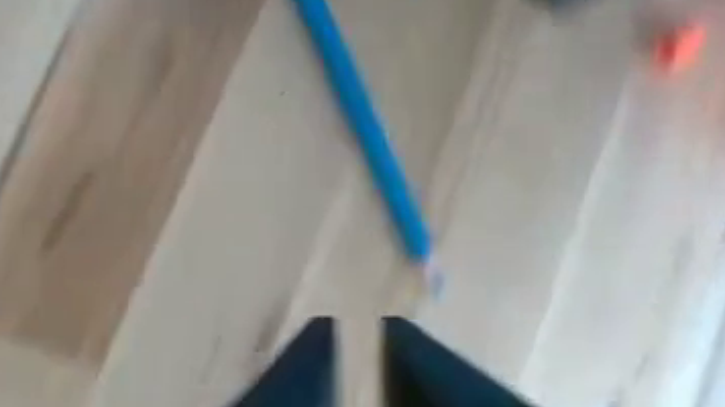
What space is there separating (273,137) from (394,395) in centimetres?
11.1

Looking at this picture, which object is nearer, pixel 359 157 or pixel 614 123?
pixel 359 157

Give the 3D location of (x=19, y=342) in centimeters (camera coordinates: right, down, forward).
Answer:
(-8.6, 3.5, 15.7)

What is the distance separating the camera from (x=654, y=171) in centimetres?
26.1

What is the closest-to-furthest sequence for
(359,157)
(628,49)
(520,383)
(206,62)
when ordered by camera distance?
(206,62)
(359,157)
(520,383)
(628,49)

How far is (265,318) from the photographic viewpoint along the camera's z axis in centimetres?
18.8

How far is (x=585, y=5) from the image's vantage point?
0.800 feet

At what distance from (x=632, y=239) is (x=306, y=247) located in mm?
132

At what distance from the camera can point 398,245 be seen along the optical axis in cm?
20.9

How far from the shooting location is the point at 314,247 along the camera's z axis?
196mm

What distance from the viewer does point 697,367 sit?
0.27 metres

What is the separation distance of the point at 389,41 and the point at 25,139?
4.30 inches

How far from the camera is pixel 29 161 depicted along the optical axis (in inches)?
6.25

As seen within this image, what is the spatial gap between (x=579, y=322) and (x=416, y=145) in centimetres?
9.2

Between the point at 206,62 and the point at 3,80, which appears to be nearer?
the point at 3,80

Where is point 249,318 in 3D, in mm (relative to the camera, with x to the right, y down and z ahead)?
(-33, 33, 186)

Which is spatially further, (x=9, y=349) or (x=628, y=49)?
(x=628, y=49)

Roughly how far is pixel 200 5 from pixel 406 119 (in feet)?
0.23

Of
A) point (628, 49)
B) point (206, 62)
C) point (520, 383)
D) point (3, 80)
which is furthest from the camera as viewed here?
point (628, 49)

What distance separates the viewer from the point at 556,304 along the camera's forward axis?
24.0 cm

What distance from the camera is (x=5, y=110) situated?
156mm

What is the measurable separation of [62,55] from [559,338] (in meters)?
0.19

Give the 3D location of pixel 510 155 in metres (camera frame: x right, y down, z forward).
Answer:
(0.049, -0.016, 0.229)
